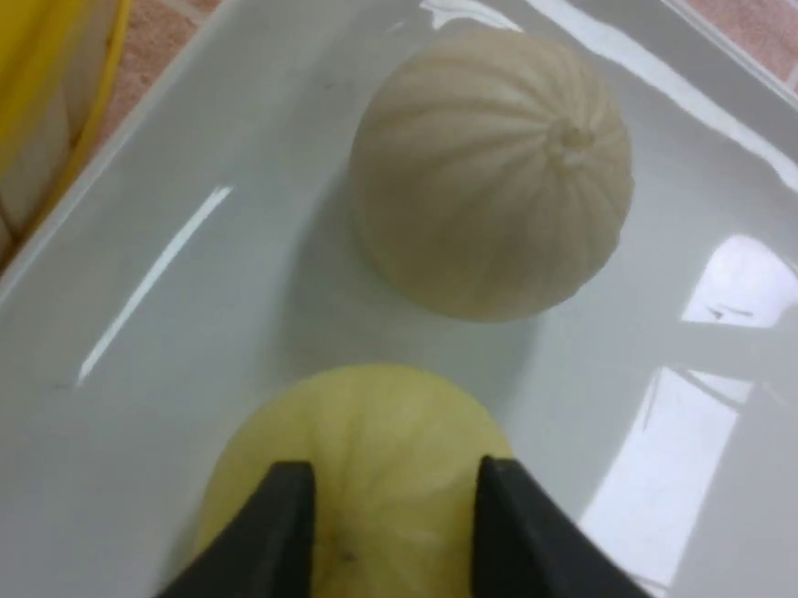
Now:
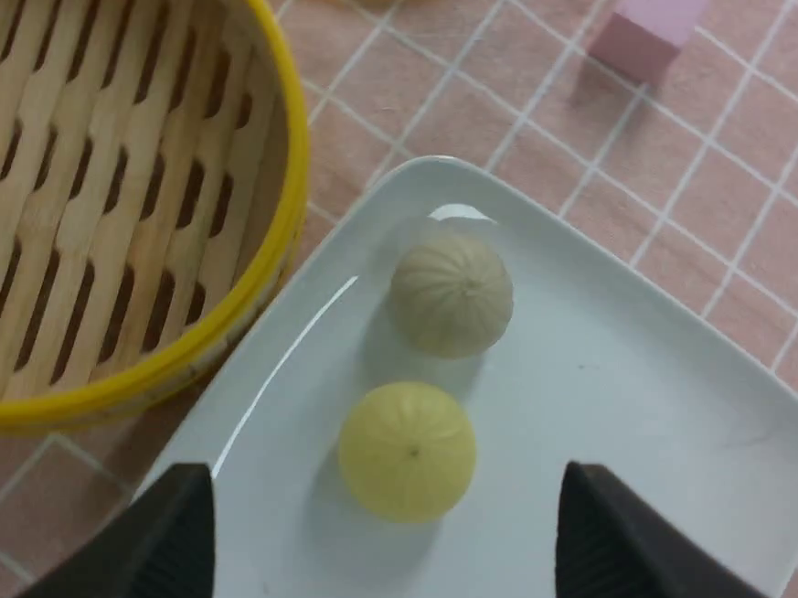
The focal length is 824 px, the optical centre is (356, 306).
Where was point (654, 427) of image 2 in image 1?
out of view
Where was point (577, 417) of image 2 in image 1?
[722, 417]
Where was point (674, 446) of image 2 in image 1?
out of view
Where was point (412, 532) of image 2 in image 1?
out of view
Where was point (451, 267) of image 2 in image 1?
[516, 97]
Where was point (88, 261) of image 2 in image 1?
out of view
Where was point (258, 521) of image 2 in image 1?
out of view
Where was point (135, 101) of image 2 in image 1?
out of view
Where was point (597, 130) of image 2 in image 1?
out of view
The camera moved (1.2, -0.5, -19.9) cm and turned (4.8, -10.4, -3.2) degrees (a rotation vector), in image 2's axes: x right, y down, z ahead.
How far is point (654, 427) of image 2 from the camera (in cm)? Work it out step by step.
Match in image 1: out of view, so can't triangulate
Depth by eye ≈ 36.4 cm
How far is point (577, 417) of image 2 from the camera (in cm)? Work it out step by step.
Match in image 1: (722, 417)
Lens distortion: small
Corrected for the turn = (722, 417) rotated by (-4.8, 10.4, 3.2) degrees = (918, 532)
Disparity in x = 918 - 577 = 341 px
Pixels from centre = 918 - 356 = 562 px
Depth = (focal length × move right - pixels from centre × move ahead) / disparity = (824 × 1.2 - 562 × (-19.9)) / 341 = (988.8 - (-11183.8)) / 341 = 12172.6 / 341 = 35.7 cm
